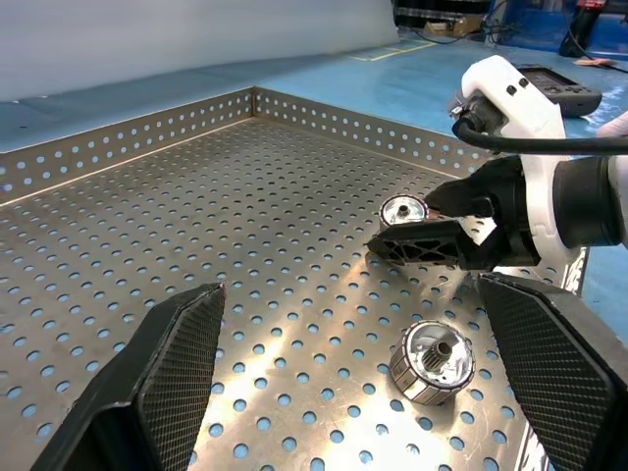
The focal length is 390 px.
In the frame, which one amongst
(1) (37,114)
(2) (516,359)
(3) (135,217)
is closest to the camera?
(2) (516,359)

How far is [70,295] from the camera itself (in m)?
0.232

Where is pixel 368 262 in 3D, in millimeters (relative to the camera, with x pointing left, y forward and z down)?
(-38, 273, 18)

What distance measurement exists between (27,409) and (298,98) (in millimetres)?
394

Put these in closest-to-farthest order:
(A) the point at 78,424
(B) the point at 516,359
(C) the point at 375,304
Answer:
(A) the point at 78,424 < (B) the point at 516,359 < (C) the point at 375,304

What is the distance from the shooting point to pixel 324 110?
0.451 metres

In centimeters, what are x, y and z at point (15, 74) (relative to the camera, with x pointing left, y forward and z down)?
(37.8, 48.1, -20.7)

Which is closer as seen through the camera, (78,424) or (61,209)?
(78,424)

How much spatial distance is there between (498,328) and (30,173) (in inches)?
14.39

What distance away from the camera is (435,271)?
0.269 metres

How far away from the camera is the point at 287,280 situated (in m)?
0.255

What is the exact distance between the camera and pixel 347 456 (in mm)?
169

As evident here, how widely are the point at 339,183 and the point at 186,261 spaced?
0.163 meters

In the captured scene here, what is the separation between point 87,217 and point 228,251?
0.121 m

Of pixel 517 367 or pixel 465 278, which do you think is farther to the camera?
pixel 465 278

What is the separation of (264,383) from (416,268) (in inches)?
5.26

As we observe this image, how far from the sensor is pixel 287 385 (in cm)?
19.4

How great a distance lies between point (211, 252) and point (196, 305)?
193 millimetres

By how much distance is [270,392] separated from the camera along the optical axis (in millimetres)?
190

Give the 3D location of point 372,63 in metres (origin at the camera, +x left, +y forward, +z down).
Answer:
(-0.125, 0.829, -0.376)

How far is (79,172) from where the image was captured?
1.141 feet

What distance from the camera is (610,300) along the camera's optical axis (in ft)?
0.858
